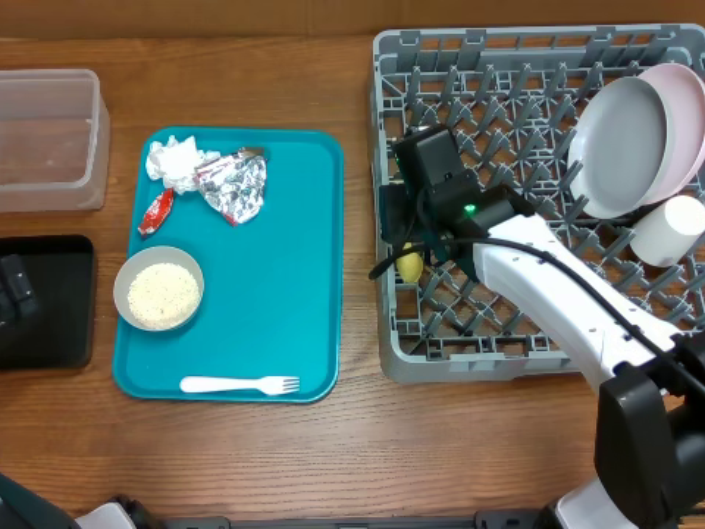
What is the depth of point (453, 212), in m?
0.605
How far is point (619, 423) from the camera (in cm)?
43.8
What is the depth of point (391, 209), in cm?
77.0
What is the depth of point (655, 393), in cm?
43.1
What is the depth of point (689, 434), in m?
0.466
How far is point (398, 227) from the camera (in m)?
0.775
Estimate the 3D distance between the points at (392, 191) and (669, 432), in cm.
40.8
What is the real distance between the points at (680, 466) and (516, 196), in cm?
25.8
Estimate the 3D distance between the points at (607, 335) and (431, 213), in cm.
24.0
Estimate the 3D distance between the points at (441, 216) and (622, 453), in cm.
25.5
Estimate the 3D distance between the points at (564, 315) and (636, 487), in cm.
12.6
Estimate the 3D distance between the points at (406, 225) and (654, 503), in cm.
40.7
